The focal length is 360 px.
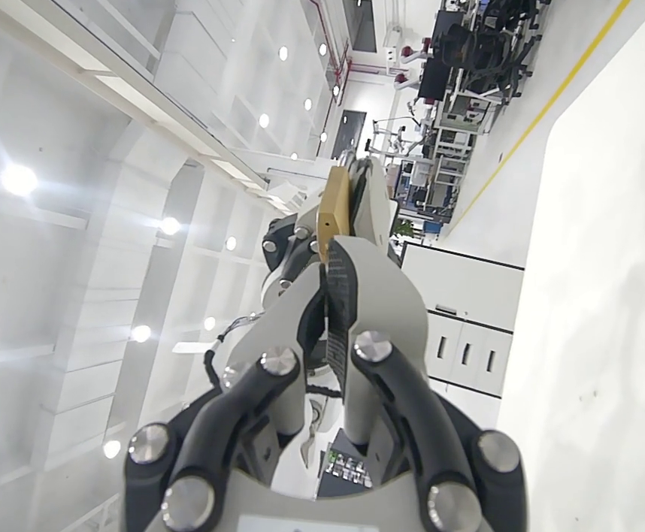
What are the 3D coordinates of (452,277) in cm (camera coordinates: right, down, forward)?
(70.9, 4.8, 201.3)

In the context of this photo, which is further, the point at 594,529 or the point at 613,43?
the point at 613,43

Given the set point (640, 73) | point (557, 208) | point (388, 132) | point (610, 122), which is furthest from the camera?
point (388, 132)

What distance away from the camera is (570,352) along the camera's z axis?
1.162ft

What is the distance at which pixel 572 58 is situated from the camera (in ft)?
8.131

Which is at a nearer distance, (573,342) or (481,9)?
(573,342)

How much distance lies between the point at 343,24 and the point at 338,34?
175mm

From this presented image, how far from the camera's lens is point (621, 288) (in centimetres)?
29.4

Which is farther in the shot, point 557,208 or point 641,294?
point 557,208

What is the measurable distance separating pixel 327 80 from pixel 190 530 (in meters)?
6.872

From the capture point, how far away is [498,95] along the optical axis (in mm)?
4023

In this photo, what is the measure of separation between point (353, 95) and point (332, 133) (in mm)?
730

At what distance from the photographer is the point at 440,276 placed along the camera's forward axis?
2022mm

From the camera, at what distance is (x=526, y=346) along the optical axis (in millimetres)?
468

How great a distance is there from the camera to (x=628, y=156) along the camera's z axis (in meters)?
0.315

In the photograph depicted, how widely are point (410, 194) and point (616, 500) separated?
6.020 metres

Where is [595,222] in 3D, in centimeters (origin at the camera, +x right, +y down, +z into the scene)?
(26.7, -4.4, 35.6)

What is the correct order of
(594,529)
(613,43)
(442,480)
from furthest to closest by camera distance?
(613,43) → (594,529) → (442,480)

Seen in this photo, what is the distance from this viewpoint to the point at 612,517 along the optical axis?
0.796 feet

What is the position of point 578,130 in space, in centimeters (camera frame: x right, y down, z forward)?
(30.4, -16.2, 42.6)

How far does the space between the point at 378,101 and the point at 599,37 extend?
4170mm

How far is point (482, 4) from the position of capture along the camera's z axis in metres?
3.706

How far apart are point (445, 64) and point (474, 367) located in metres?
3.551
